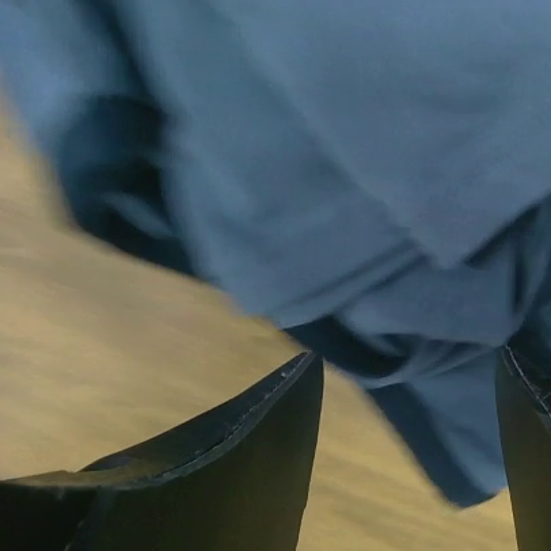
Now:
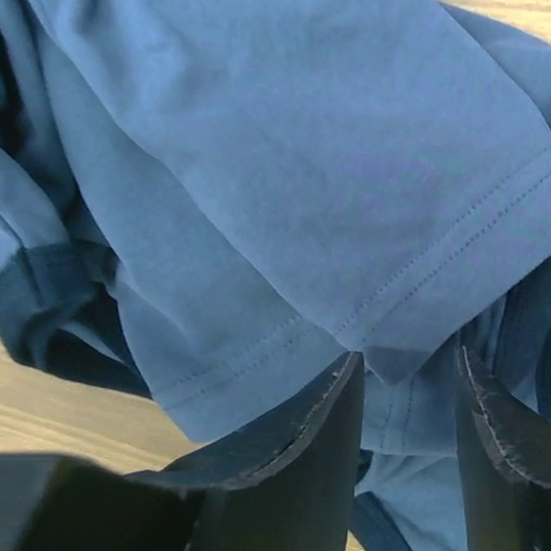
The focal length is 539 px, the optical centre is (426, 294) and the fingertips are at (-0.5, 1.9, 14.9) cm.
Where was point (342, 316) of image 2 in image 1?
[401, 190]
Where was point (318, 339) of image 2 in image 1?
[372, 215]
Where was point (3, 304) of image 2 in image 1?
[70, 160]
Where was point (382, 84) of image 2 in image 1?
out of view
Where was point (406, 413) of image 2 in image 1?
[455, 300]
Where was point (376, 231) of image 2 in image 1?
[446, 104]
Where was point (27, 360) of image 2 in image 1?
[90, 224]
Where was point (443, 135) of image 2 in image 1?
[527, 4]
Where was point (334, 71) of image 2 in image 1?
out of view
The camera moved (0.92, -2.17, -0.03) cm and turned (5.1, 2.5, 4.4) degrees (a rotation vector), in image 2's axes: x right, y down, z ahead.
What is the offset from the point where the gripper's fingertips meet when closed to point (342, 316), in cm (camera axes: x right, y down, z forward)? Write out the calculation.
Same point in image 1: (401, 190)
Lens distortion: small
Corrected for the turn = (401, 190) rotated by (-5.1, -2.5, -4.4) degrees = (372, 242)
Shift in y = 242 − 316 = -74 px
Pixels from centre = 242 − 294 = -52 px
Depth = (focal length × move down − pixels from centre × move ahead) / shift = (539 × (-2.17) − (-52) × (-0.03)) / (-74) = (-1169.63 − 1.56) / (-74) = -1171.19 / (-74) = 15.8 cm
Right of the camera = (x − centre x) × depth / focal length = (342 − 426) × 15.8 / 539 = -2.5 cm
Down from the camera = (y − centre y) × depth / focal length = (316 − 294) × 15.8 / 539 = 0.6 cm
From the fingertips = (right, down, depth) − fingertips = (-2.5, 0.6, 15.8) − (-0.5, 1.9, 14.9) = (-2.0, -1.3, 0.9) cm
Between the fingers? no
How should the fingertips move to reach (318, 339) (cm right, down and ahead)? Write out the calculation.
Same point in image 1: (372, 215)
Lens distortion: small
Corrected for the turn = (372, 215) rotated by (-5.1, -2.5, -4.4) degrees = (345, 268)
Shift in y = 268 − 339 = -71 px
Pixels from centre = 268 − 294 = -26 px
Depth = (focal length × move down − pixels from centre × move ahead) / shift = (539 × (-2.17) − (-26) × (-0.03)) / (-71) = (-1169.63 − 0.78) / (-71) = -1170.41 / (-71) = 16.5 cm
Right of the camera = (x − centre x) × depth / focal length = (318 − 426) × 16.5 / 539 = -3.3 cm
Down from the camera = (y − centre y) × depth / focal length = (339 − 294) × 16.5 / 539 = 1.4 cm
From the fingertips = (right, down, depth) − fingertips = (-3.3, 1.4, 16.5) − (-0.5, 1.9, 14.9) = (-2.8, -0.5, 1.6) cm
Between the fingers? maybe
